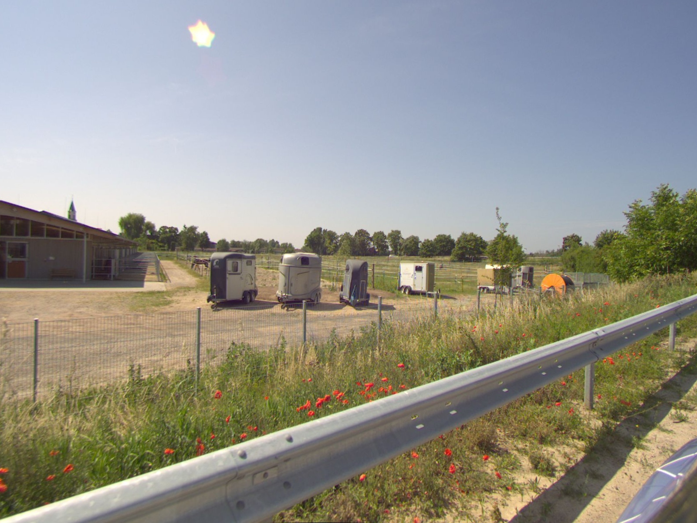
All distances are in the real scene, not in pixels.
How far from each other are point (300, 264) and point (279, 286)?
1756 millimetres

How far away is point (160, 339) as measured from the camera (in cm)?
1372

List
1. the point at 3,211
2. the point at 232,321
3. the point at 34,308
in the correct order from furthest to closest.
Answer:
the point at 3,211
the point at 34,308
the point at 232,321

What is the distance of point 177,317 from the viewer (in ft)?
60.4

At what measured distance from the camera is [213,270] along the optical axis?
71.1 feet

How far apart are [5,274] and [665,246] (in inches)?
1569

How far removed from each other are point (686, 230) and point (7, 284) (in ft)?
125

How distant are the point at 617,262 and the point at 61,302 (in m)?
27.8

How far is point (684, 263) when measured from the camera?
64.1 feet

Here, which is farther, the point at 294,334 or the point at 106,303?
the point at 106,303

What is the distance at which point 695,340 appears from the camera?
26.5 feet

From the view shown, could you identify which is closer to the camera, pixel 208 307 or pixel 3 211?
pixel 208 307

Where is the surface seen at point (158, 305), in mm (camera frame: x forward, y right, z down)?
(21632, -9766, 2187)

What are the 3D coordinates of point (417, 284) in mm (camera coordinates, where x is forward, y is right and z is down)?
(34829, 5428, 1753)

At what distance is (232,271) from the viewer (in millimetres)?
24918

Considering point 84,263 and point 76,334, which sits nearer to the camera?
point 76,334

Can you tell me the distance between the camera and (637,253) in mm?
20771

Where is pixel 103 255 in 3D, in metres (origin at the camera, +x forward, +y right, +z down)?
(35.58, -20.86, -0.51)

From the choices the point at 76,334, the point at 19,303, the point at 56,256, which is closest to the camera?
the point at 76,334

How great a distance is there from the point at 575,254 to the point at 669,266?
64231 mm

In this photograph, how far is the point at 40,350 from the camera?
38.2 feet

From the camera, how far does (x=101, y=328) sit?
598 inches

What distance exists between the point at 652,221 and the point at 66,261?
36.9m
